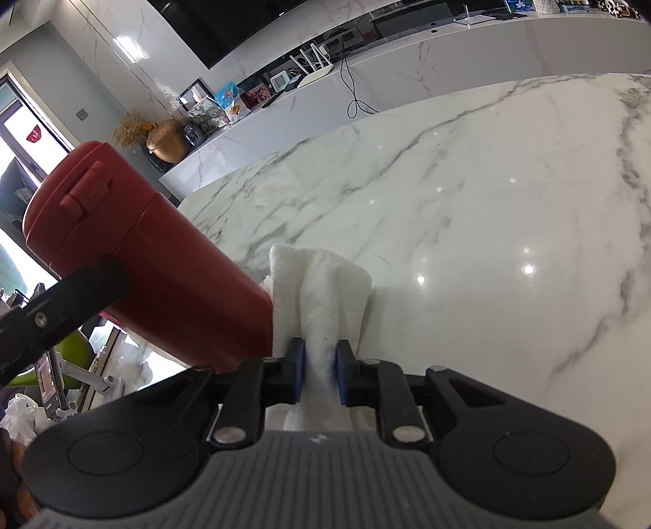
The distance from pixel x=510, y=464 to the soft white cloth at x=322, y=285 is 11.3 centimeters.
By my estimate, pixel x=285, y=203 is 35.1 centimeters from the camera.
By my estimate, pixel x=432, y=403 is 7.6 centimeters from the camera.
Of pixel x=510, y=464 and the soft white cloth at x=322, y=285, the camera is farther from the soft white cloth at x=322, y=285.
